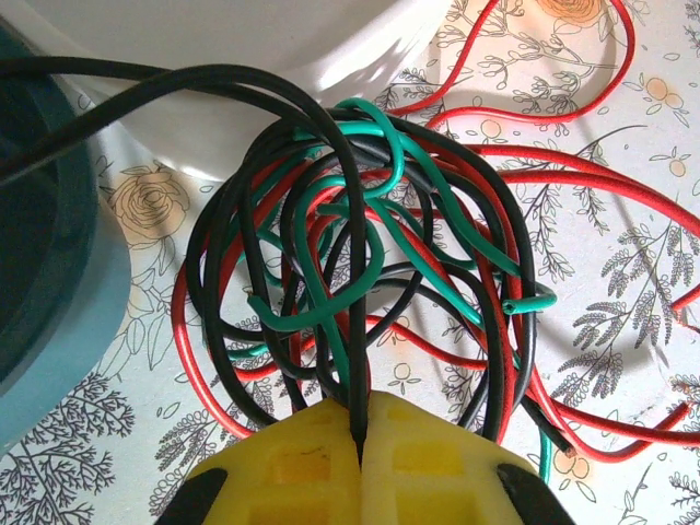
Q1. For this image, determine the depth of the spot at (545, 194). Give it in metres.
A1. ~0.175 metres

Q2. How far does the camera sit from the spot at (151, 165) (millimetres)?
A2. ~152 millimetres

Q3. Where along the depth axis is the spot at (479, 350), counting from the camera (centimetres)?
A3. ~15.2 centimetres

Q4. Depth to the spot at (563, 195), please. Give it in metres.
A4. ~0.176 metres

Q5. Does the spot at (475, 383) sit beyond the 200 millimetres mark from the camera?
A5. No

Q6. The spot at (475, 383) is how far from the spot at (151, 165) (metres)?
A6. ~0.138 metres

